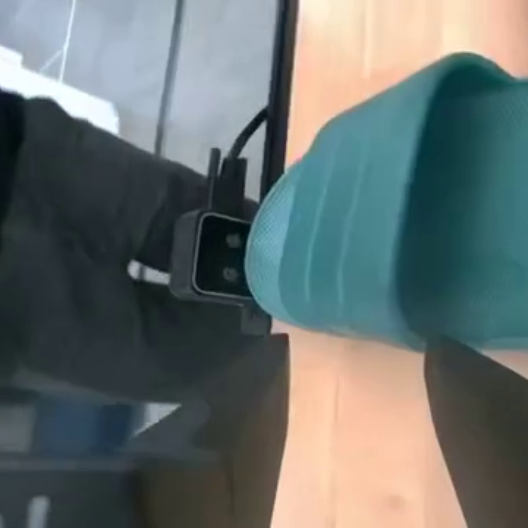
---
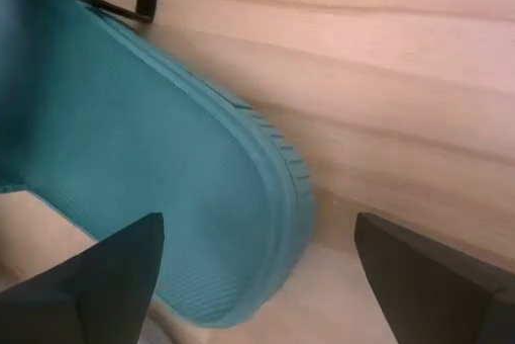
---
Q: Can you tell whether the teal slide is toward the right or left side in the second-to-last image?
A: Right.
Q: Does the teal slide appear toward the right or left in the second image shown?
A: Left.
